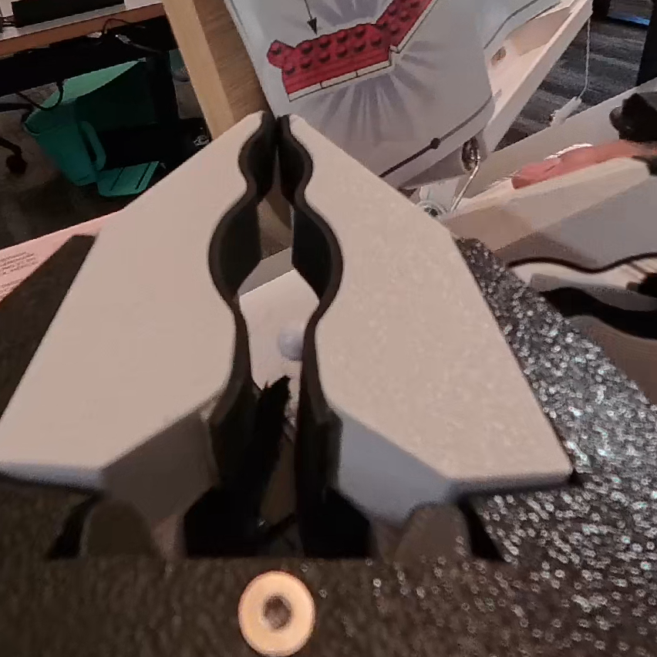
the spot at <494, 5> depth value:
23.4cm
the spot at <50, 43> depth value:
126.2cm
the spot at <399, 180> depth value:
17.8cm
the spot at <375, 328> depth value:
8.3cm
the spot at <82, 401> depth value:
7.2cm
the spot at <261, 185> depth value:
12.4cm
